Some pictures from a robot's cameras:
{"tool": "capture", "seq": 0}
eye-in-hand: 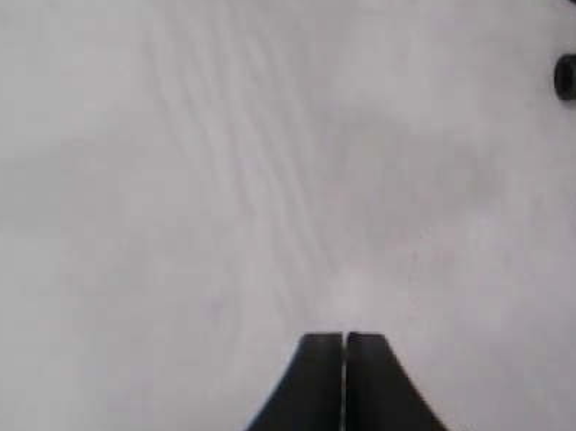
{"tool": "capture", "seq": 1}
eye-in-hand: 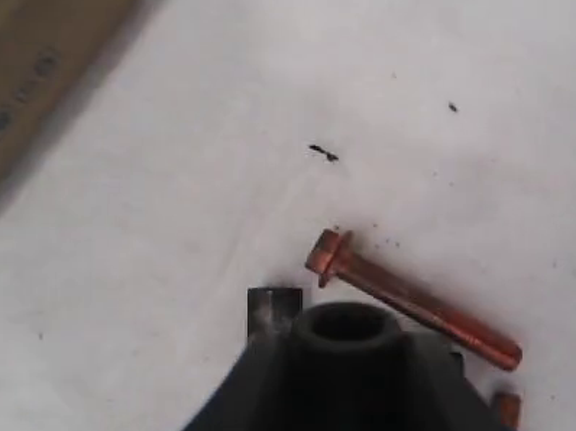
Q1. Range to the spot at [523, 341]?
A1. Roughly 240 millimeters.

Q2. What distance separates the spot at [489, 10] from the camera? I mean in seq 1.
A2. Roughly 255 millimeters.

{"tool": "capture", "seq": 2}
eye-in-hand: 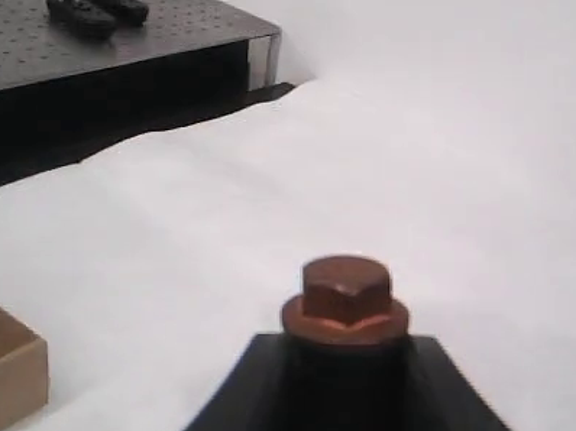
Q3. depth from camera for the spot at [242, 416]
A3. Roughly 90 millimeters.

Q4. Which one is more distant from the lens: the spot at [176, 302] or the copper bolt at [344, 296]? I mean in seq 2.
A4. The spot at [176, 302].

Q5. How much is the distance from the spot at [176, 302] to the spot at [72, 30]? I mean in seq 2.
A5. Roughly 372 millimeters.

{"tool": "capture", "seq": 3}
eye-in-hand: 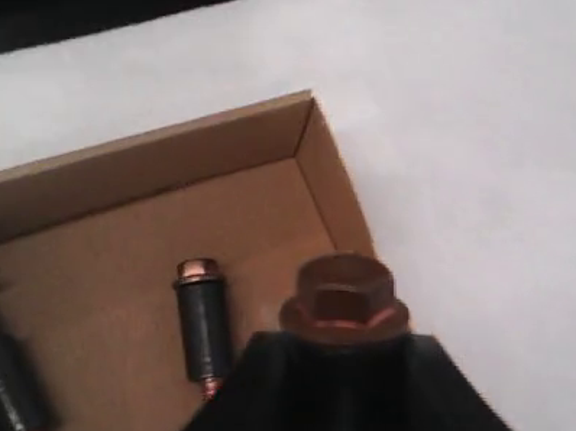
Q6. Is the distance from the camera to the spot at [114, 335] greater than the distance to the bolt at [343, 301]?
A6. Yes.

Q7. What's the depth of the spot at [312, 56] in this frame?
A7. Roughly 381 millimeters.

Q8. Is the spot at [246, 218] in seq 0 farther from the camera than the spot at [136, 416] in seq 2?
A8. No.

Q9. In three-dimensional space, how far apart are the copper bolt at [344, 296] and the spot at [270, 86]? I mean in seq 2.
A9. Roughly 817 millimeters.

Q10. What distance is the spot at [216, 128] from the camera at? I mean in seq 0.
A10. Roughly 256 millimeters.

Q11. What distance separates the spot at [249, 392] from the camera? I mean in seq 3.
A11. Roughly 95 millimeters.

